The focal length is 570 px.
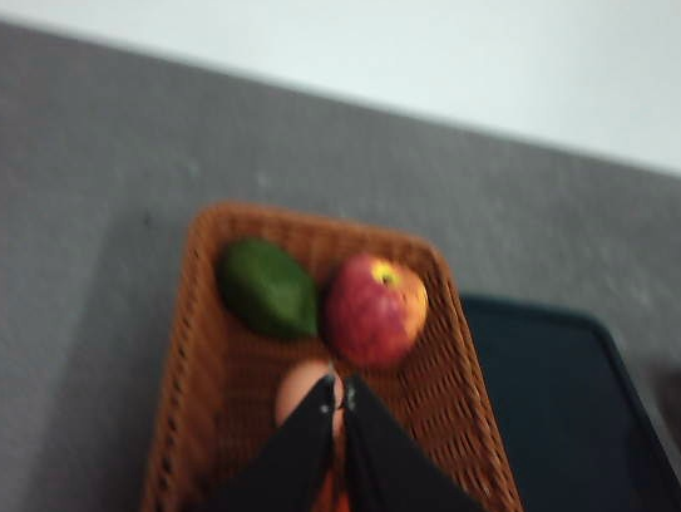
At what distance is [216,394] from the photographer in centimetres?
35.7

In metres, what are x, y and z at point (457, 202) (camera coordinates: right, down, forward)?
(0.128, -0.059, 0.625)

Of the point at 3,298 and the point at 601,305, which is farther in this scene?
the point at 601,305

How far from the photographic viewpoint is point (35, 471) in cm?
31.6

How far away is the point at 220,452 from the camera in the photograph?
34.2cm

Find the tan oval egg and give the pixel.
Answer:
(301, 394)

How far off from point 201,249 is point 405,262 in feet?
0.52

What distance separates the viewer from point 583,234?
65.6cm

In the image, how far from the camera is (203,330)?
1.146 feet

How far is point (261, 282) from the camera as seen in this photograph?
375mm

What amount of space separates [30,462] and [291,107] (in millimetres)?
463

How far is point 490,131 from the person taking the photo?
2.541 ft

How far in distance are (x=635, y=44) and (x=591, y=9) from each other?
0.275 feet

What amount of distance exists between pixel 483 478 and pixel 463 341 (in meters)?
0.09

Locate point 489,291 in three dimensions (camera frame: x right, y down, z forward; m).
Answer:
(0.140, 0.034, 0.534)

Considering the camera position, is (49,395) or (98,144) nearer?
(49,395)

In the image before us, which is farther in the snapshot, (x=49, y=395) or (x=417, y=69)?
(x=417, y=69)

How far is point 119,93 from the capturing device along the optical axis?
0.58m
